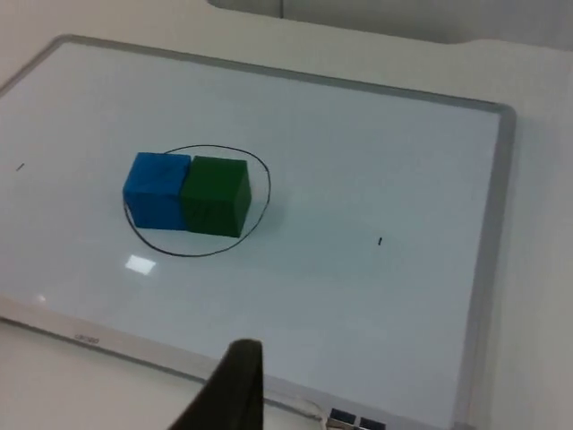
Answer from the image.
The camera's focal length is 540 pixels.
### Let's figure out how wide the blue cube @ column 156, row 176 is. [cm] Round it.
Best guess: 5 centimeters.

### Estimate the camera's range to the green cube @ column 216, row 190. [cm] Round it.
About 46 centimeters from the camera.

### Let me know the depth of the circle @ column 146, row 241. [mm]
Looks like 495 millimeters.

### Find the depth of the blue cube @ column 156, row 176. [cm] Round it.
Its depth is about 47 centimeters.

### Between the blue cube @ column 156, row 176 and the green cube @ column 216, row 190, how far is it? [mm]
roughly 56 millimeters

